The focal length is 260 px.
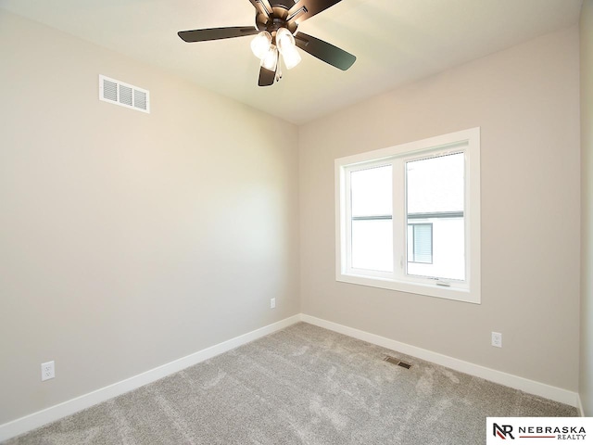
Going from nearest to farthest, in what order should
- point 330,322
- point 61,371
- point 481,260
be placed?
1. point 61,371
2. point 481,260
3. point 330,322

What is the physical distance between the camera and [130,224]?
222 cm

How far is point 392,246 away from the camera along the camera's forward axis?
9.72 ft

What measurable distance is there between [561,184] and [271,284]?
2.90 metres

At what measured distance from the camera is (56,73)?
6.20ft

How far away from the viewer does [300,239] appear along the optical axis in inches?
149

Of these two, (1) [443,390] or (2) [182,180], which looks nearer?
(1) [443,390]

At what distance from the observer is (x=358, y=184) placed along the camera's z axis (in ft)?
11.0

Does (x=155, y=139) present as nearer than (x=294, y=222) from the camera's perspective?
Yes

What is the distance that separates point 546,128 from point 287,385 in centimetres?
287

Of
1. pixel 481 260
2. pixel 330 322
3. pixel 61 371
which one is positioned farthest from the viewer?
pixel 330 322

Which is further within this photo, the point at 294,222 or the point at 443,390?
the point at 294,222

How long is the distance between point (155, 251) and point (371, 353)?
2358 mm

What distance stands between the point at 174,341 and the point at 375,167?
9.27 feet

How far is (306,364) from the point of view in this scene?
8.30 ft

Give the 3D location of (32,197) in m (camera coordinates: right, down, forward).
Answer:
(-1.81, -0.17, 1.80)

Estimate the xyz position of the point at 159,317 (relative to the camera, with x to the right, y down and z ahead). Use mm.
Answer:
(-1245, 865, 2398)

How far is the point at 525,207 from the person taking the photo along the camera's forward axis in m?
2.09

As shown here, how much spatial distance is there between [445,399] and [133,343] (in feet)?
8.33

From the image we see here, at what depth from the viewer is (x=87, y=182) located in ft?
6.63

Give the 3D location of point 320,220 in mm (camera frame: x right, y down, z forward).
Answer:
(318, -31, 3539)

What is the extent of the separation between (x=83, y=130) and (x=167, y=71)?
0.92 m

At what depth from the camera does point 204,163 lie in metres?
2.72
